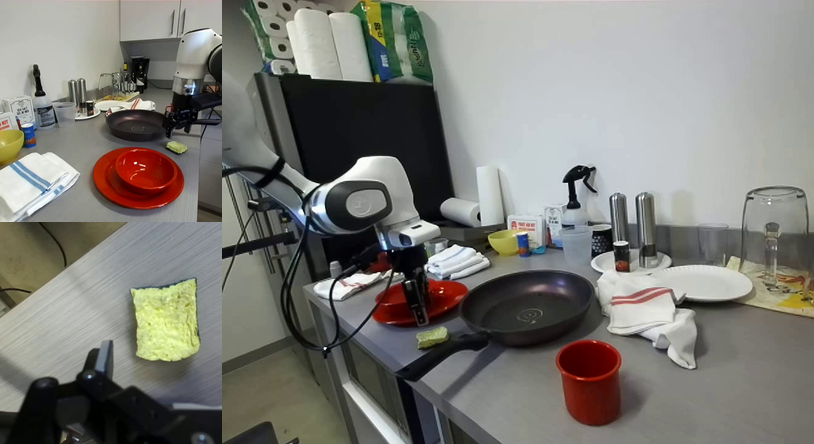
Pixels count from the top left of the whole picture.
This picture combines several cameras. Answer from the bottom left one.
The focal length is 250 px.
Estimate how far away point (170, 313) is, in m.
0.197
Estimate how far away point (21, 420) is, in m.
0.089
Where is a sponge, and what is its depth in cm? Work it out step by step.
Position in the image: (167, 321)
Endpoints: (163, 286), (169, 361)
Span in pixels = √((169 − 163)² + (361 − 286)²) = 75 px
Actual span ≈ 6.3 cm
Depth = focal length × actual span ÷ span in pixels = 250 × 6.3 ÷ 75 = 21.0 cm
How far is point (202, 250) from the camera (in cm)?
19.5
